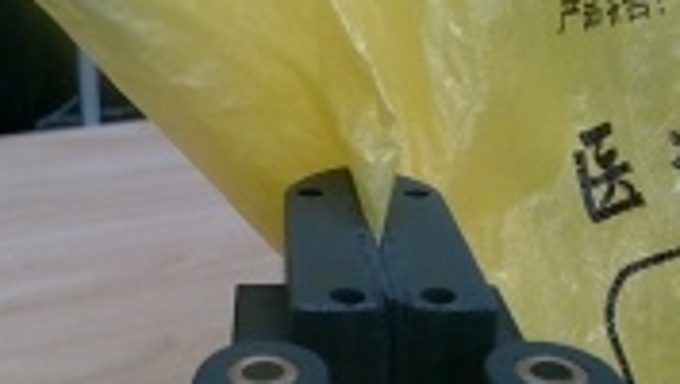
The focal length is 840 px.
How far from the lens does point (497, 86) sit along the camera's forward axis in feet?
0.477

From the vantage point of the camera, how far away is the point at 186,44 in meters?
0.109

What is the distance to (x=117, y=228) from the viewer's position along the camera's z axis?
416 millimetres

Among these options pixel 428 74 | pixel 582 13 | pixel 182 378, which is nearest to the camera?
pixel 428 74

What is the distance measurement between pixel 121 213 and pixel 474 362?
1.225 ft

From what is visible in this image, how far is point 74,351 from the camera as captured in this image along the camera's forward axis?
0.327 meters

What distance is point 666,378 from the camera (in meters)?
0.146

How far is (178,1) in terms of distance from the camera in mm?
107

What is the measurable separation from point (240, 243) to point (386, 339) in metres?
0.336

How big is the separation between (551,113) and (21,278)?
0.289 meters

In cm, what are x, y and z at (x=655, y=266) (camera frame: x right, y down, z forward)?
(5.5, 1.3, 15.2)

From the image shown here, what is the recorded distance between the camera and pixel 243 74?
0.371 feet

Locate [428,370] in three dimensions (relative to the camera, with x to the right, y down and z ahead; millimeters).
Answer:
(8, 17, 81)

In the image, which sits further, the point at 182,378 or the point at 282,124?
the point at 182,378

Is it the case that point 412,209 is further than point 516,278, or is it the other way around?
point 516,278

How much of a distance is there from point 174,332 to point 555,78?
0.233 m

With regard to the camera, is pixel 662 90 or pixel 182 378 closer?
pixel 662 90

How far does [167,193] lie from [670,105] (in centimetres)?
33.1

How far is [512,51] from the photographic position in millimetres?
148

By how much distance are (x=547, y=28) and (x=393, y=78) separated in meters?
0.039

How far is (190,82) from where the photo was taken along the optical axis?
0.363ft

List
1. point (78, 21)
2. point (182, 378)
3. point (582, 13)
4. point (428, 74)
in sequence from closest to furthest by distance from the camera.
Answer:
point (78, 21)
point (428, 74)
point (582, 13)
point (182, 378)

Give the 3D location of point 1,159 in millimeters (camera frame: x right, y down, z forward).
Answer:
(-199, -19, 477)
